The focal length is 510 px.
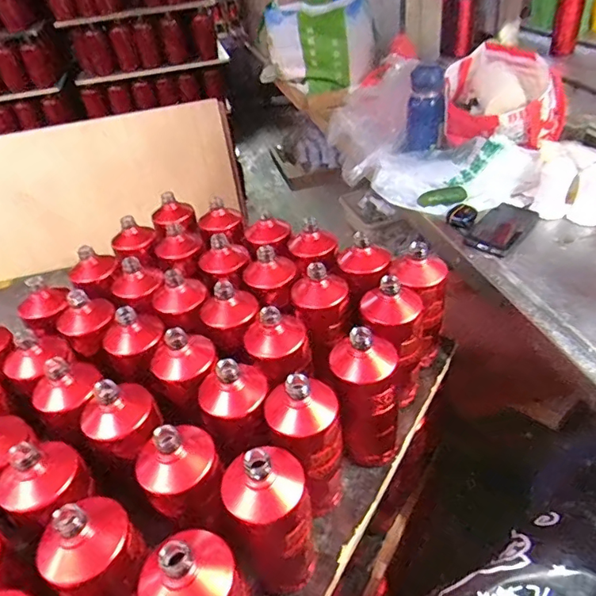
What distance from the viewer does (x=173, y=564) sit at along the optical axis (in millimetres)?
410

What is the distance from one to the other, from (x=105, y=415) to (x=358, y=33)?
1242 mm

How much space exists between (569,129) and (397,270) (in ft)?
2.149

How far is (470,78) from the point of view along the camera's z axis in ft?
3.580

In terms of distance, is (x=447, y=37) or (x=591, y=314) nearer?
(x=591, y=314)

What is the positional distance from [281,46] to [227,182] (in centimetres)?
83.2

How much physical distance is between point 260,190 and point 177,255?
1.783 m

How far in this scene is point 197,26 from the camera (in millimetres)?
1910

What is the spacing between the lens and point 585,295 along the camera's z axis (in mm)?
764

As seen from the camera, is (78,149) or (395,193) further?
(78,149)

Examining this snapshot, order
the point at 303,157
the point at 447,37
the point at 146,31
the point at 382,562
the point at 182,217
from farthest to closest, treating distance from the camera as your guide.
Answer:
1. the point at 303,157
2. the point at 146,31
3. the point at 447,37
4. the point at 182,217
5. the point at 382,562

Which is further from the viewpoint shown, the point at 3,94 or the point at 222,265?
the point at 3,94

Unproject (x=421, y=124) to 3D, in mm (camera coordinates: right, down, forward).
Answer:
(259, -364, 1063)

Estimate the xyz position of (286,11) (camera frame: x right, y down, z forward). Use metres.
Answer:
(-0.030, -0.759, 1.340)

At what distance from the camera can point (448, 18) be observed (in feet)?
4.985

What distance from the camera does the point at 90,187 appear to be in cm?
210.4

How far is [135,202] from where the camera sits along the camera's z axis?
2205mm

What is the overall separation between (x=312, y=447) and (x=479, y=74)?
90.5 centimetres

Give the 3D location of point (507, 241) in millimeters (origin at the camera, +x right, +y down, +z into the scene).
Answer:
(442, -119, 1065)

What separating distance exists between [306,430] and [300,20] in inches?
46.58

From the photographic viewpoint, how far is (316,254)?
31.80 inches

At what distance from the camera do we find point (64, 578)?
1.454 feet

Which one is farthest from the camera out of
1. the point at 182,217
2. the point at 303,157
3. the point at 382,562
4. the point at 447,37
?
the point at 303,157
